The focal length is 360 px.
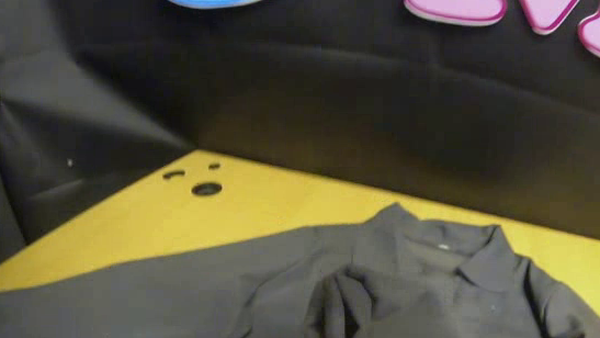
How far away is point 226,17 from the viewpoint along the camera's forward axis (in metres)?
0.486

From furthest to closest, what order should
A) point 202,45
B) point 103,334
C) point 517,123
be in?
1. point 202,45
2. point 517,123
3. point 103,334

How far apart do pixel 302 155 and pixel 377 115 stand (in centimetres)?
17.5

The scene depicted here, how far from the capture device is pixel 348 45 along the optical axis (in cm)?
46.0

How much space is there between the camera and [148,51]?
23.12 inches

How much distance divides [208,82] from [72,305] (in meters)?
0.455

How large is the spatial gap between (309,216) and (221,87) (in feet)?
0.972

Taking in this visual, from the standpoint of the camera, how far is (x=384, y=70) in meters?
0.467

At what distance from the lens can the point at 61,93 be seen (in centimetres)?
63.6

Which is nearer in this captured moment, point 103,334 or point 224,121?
point 103,334

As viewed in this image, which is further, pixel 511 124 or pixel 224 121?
pixel 224 121

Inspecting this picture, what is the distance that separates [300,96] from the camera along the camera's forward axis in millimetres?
544

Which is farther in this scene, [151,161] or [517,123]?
[151,161]

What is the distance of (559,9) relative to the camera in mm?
297

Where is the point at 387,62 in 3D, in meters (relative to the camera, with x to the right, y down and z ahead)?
(0.118, -0.170, 0.456)

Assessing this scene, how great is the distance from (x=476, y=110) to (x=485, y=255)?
22.8cm

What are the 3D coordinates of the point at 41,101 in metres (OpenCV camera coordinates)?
(-0.570, -0.184, 0.609)

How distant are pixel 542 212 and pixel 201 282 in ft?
1.791

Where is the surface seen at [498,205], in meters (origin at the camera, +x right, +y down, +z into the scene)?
(0.337, 0.065, 0.528)

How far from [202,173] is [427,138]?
0.428 m

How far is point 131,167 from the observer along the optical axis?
0.757m

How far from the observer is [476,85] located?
0.420 m

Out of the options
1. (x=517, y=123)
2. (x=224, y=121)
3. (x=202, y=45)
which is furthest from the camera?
(x=224, y=121)
